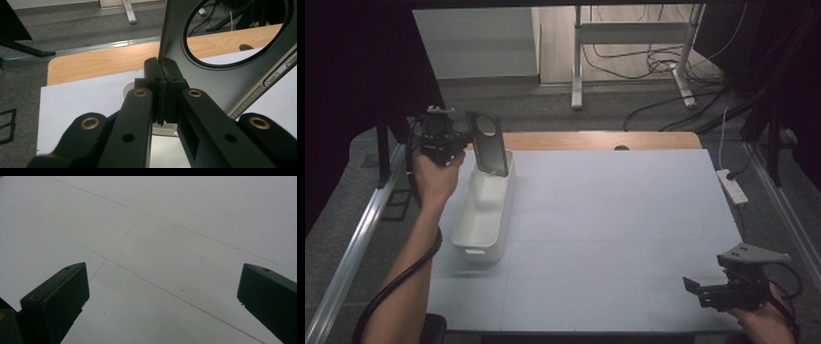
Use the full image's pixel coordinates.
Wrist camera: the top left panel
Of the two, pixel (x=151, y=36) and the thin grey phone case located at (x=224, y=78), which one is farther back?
pixel (x=151, y=36)
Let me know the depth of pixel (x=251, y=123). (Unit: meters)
0.063 metres
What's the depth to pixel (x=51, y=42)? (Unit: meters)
1.240 metres
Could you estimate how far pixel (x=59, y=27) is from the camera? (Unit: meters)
1.339 metres
